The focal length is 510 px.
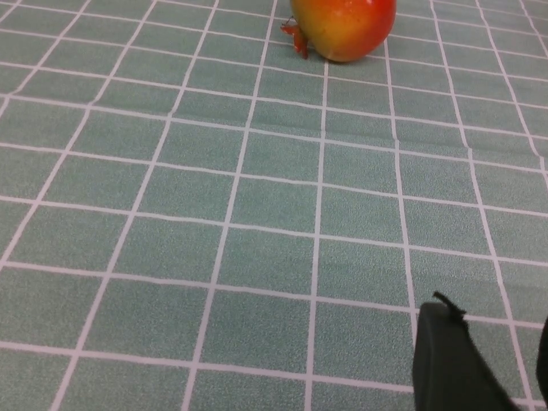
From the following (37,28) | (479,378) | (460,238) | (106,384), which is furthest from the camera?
(37,28)

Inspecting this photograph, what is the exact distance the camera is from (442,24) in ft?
1.54

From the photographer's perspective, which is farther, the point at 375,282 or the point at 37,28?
the point at 37,28

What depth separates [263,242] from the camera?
0.882 ft

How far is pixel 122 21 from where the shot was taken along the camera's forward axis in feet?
1.35

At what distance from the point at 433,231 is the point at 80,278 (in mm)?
185

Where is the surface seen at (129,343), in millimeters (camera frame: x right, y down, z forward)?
(-62, 59, 224)

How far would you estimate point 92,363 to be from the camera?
0.709ft

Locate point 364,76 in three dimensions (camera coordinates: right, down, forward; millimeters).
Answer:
(69, -98, 392)

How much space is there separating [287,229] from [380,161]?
0.09 metres

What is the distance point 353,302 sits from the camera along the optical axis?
0.25 m

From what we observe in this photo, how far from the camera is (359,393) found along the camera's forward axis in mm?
217

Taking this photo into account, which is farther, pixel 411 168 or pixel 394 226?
pixel 411 168

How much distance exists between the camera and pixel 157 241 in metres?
0.26

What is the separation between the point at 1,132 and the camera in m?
0.31

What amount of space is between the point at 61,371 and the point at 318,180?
0.17m

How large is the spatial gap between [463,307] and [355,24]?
211mm

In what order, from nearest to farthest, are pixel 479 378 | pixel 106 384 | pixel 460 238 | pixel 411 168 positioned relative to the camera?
pixel 479 378, pixel 106 384, pixel 460 238, pixel 411 168

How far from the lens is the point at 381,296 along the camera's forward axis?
0.828 feet

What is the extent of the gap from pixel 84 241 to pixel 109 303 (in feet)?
0.13

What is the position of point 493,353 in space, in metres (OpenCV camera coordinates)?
(0.103, 0.069, 0.237)

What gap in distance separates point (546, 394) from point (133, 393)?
0.515 ft

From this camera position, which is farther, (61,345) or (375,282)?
(375,282)
